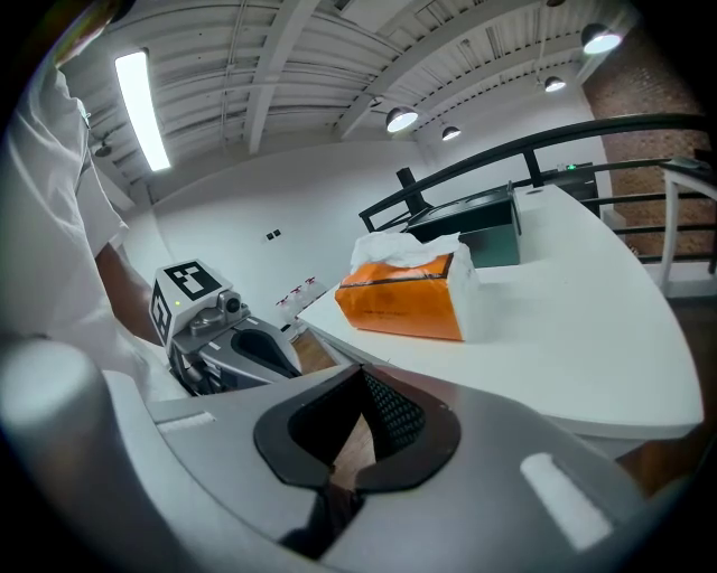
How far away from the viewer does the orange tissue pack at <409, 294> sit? Maybe 0.15m.
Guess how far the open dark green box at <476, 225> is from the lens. Looks like 0.29m.
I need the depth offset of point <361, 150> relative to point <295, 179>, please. Looks like 0.61m.
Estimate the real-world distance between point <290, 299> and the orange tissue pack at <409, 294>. That's roughly 2.43m.
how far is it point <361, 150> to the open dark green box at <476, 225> About 3.75m.
